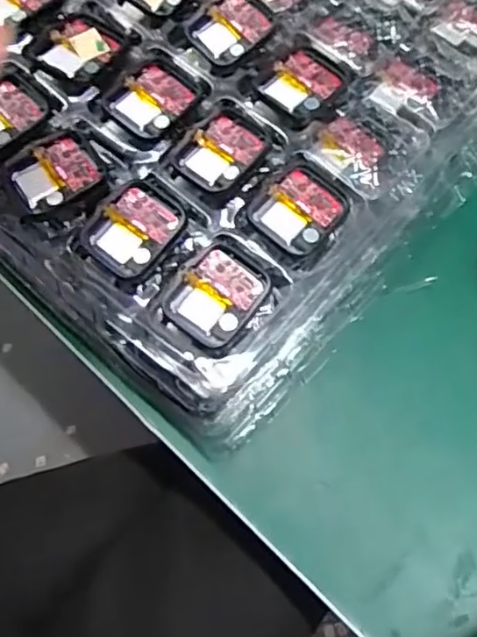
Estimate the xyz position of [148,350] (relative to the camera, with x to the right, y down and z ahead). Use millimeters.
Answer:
(-40, 14, 288)

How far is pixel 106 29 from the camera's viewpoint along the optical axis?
32.3 centimetres

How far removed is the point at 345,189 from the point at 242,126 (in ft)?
0.197

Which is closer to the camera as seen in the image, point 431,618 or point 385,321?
point 431,618

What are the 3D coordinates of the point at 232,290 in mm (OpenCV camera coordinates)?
(-2, -13, 273)

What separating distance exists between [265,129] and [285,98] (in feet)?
0.070

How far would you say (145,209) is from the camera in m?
0.286

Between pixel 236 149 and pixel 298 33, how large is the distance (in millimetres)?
79

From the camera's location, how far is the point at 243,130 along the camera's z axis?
0.969 feet

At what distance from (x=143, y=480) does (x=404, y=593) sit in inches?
9.05

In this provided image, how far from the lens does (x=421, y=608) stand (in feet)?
0.962

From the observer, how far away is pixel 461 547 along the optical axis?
0.303 m

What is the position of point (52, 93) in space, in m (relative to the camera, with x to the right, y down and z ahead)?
(-0.092, -0.113, 0.312)

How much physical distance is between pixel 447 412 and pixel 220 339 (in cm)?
14.5

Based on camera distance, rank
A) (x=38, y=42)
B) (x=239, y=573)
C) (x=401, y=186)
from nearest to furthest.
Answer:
1. (x=401, y=186)
2. (x=38, y=42)
3. (x=239, y=573)

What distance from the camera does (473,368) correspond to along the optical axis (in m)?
0.332

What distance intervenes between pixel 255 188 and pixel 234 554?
27.0 cm

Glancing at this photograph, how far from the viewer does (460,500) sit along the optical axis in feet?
1.026

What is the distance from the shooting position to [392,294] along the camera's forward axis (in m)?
0.336

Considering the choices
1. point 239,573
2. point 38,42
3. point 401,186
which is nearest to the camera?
point 401,186

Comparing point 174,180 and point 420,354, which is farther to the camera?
point 420,354

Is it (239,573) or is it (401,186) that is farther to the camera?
(239,573)

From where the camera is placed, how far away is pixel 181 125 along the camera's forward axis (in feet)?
0.985
